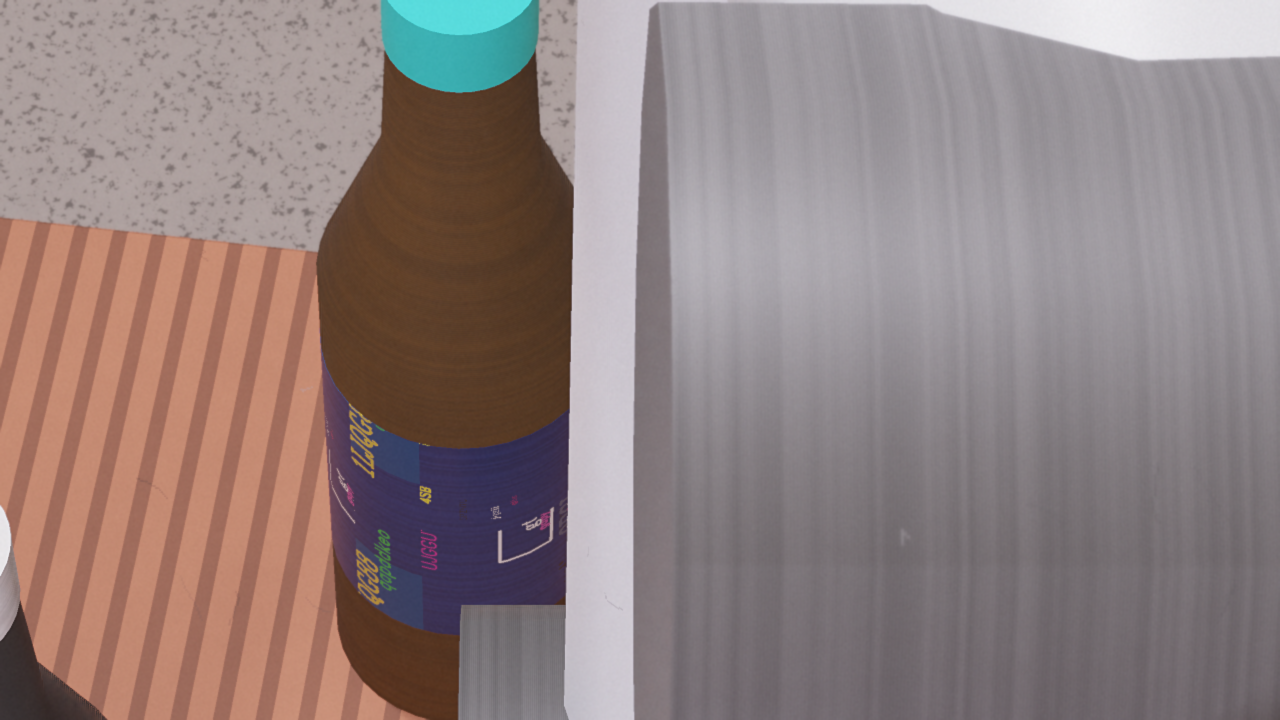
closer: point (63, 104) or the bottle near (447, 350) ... The bottle near (447, 350).
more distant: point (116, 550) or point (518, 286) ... Point (116, 550).
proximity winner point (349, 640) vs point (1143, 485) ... Point (1143, 485).
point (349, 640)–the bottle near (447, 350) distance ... 14 cm.
